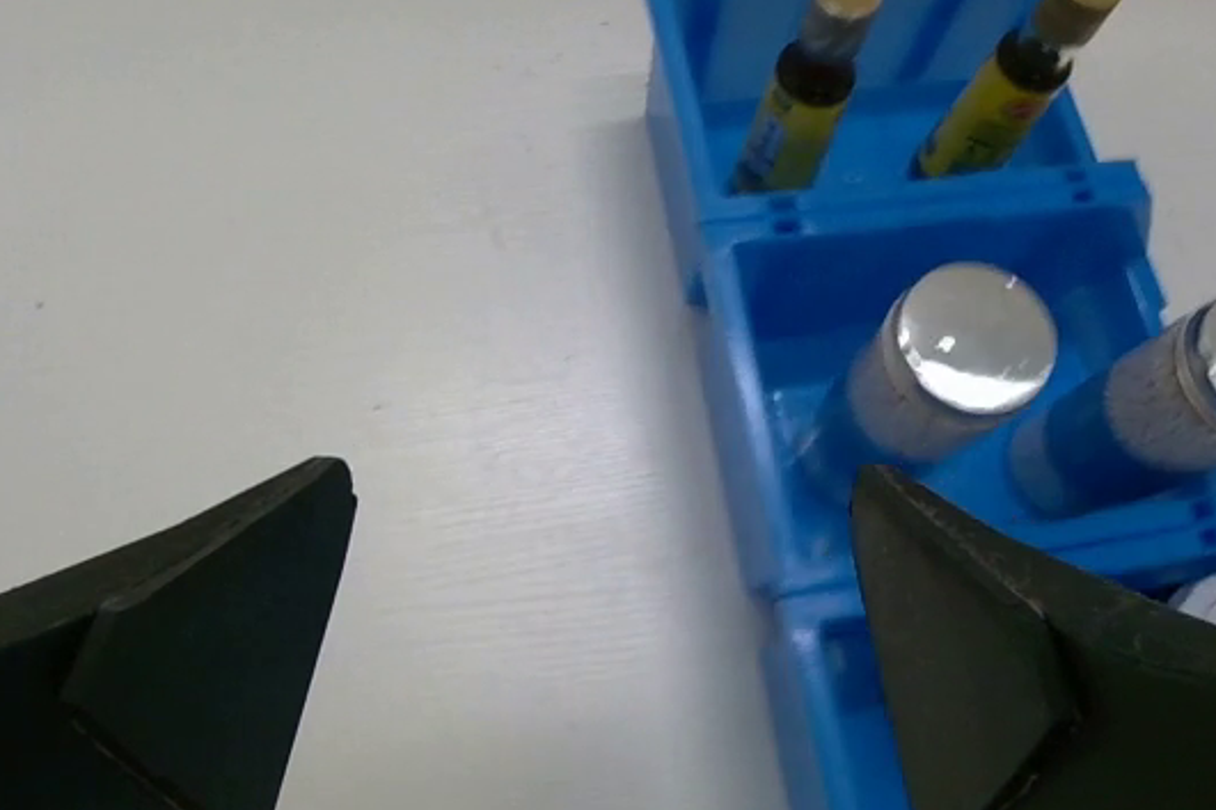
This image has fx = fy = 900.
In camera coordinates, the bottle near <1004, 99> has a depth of forty-three centimetres.
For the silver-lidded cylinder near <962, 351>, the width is six centimetres.
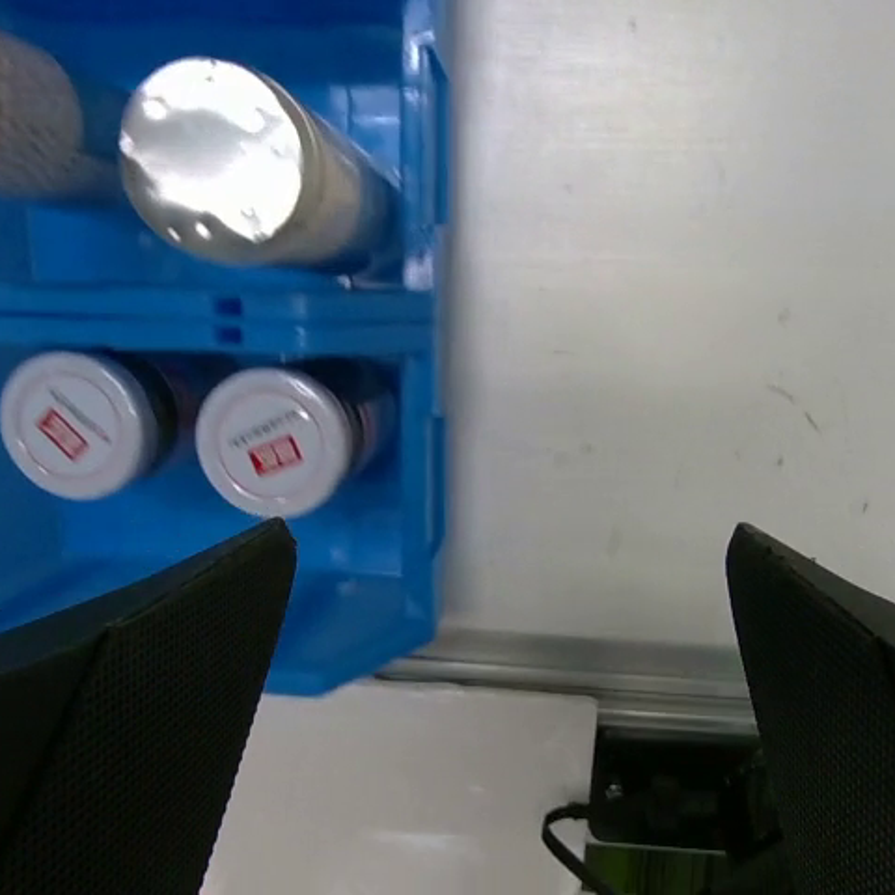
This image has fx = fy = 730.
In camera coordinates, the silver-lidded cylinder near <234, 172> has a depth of twenty-two centimetres.
